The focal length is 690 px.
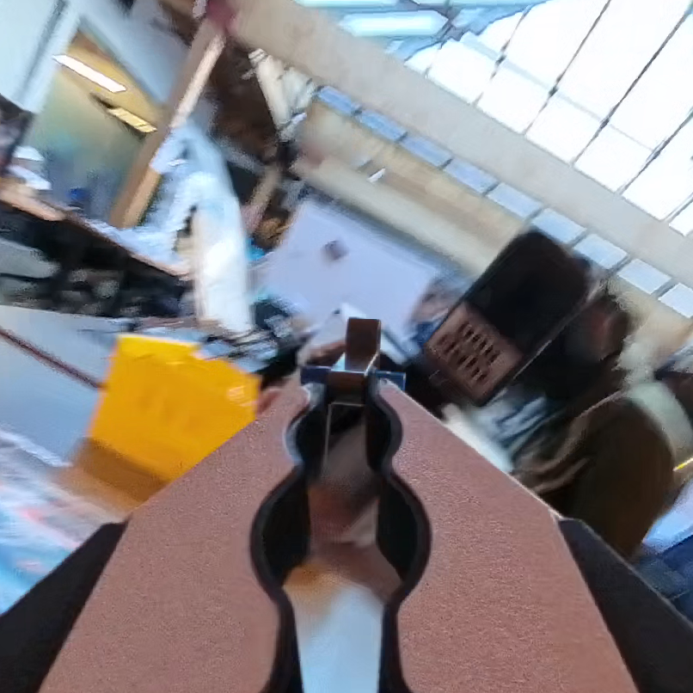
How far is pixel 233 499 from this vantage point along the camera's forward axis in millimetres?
97

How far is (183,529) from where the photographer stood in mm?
91

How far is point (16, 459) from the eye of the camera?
0.510 meters

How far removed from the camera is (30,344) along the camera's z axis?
2.976 ft

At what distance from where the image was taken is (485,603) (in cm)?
7.8
